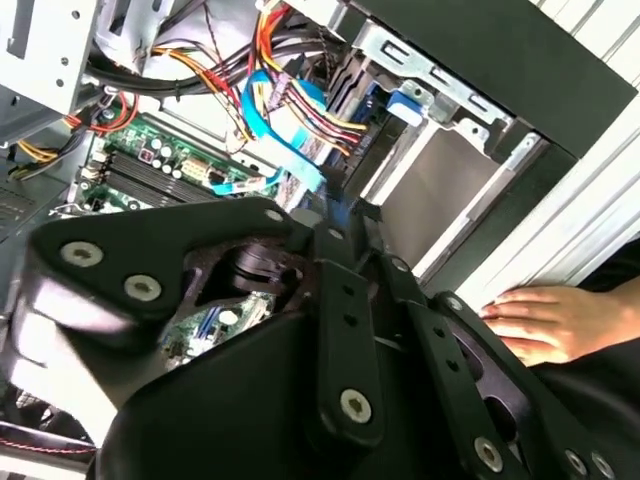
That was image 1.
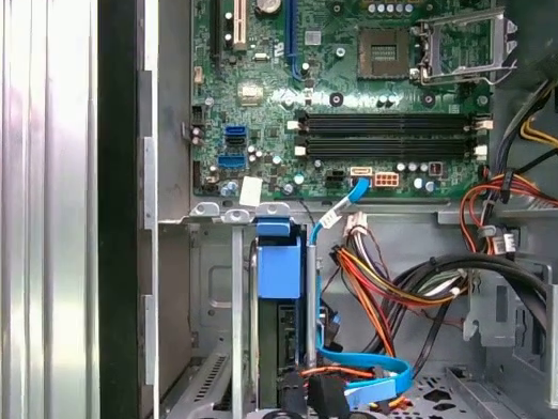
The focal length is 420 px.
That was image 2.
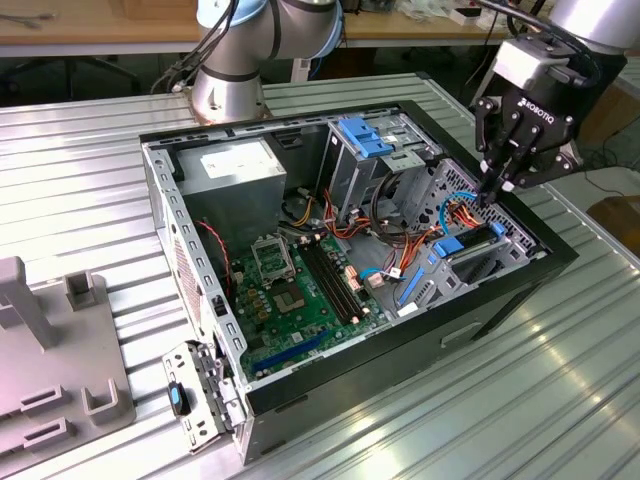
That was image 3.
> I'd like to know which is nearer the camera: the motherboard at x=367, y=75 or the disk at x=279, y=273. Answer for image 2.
the disk
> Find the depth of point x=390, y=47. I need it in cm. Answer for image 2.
35.9 centimetres
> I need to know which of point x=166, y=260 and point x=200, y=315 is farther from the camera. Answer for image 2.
point x=200, y=315
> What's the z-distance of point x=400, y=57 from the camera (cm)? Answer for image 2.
35.7 centimetres
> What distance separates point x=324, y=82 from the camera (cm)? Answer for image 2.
36.2 centimetres
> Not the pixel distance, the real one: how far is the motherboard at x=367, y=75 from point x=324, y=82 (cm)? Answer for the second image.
3.6 centimetres
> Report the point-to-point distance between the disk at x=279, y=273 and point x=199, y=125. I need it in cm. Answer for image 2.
19.0 centimetres
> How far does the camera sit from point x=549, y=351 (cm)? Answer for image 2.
20.3 centimetres
